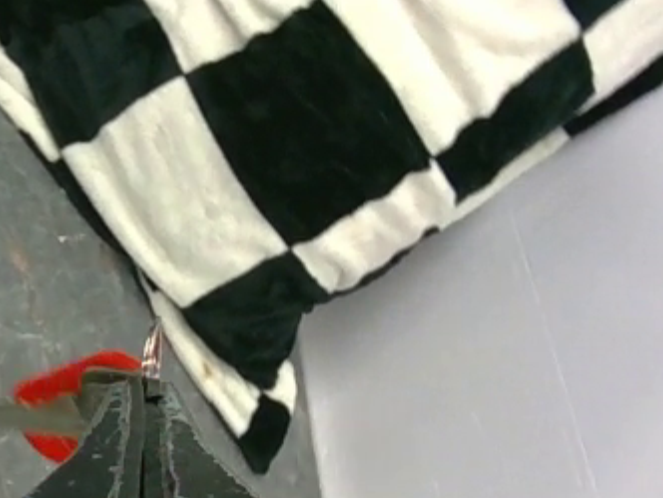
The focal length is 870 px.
Q1. nearer the camera? the spot at pixel <322, 145> or the spot at pixel <586, 217>
A) the spot at pixel <322, 145> B) the spot at pixel <586, 217>
A1. A)

Q2. Is the spot at pixel <496, 51> nearer the camera than the spot at pixel <544, 367> is?
A) Yes B) No
A2. A)

Q3. what's the real distance the spot at pixel <478, 387> to the spot at pixel <576, 81>
A) 27.8 centimetres B) 51.7 centimetres
A3. A)

Q4. Is the spot at pixel <478, 387> farther from the camera than the spot at pixel <106, 197>?
A) No B) Yes
A4. B)

Q5. The spot at pixel <544, 367> is how far from the spot at pixel <496, 51>?
A) 52.8 centimetres B) 98.9 centimetres C) 15.1 centimetres D) 28.2 centimetres
A5. D)

Q6. Measure the spot at pixel <322, 145> to the spot at pixel <586, 217>, straight line.
A) 28.7 centimetres B) 19.4 centimetres C) 42.4 centimetres D) 13.2 centimetres
A6. A)

